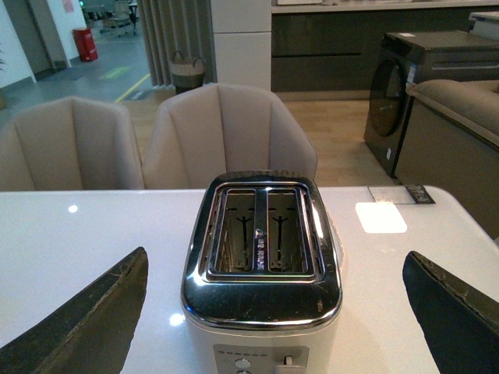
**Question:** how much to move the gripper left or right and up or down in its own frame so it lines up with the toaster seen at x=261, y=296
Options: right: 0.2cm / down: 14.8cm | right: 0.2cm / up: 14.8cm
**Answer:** right: 0.2cm / down: 14.8cm

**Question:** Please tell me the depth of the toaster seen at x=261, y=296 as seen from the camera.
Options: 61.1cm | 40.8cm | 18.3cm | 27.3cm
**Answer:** 27.3cm

